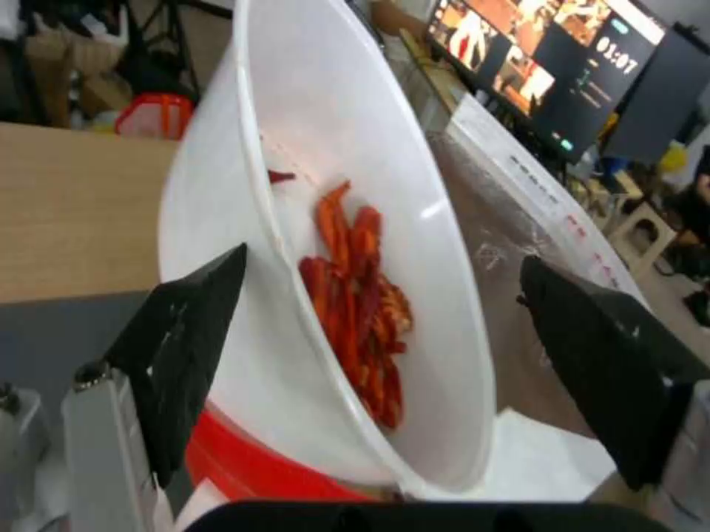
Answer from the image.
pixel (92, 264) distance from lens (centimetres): 45.8
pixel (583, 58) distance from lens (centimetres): 112.9
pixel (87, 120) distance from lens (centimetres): 141.2
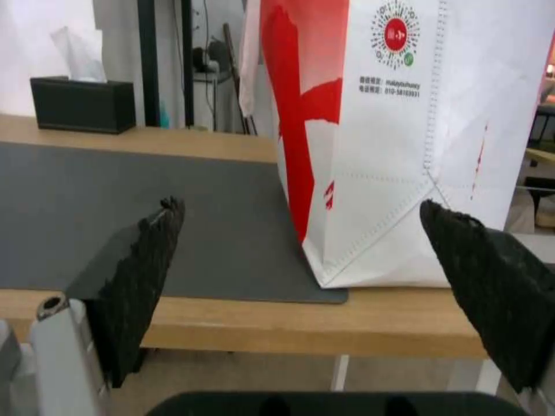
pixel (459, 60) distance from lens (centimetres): 26.0
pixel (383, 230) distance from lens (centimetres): 29.1
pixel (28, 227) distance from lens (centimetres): 37.6
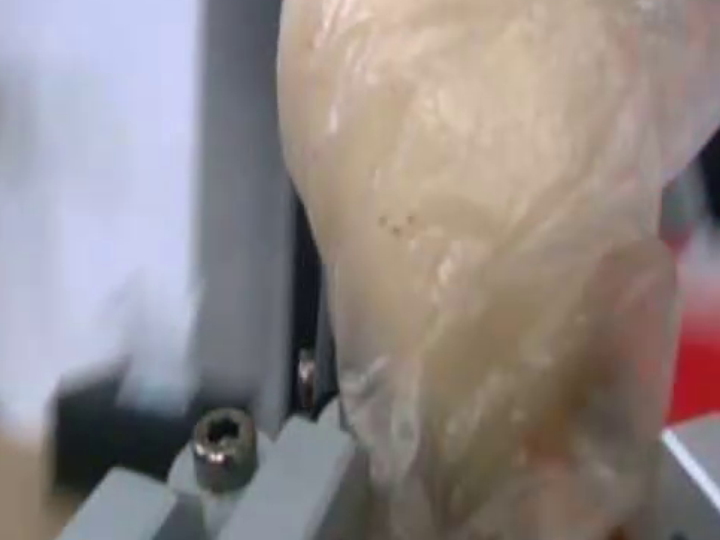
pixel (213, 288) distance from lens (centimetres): 97.1
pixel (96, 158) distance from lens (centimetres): 94.8
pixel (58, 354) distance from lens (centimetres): 98.1
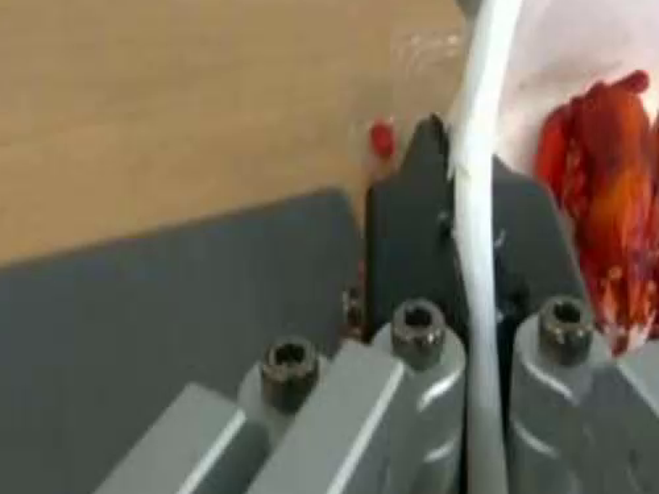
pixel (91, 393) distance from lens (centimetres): 46.6
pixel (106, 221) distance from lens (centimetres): 52.8
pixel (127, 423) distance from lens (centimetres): 46.4
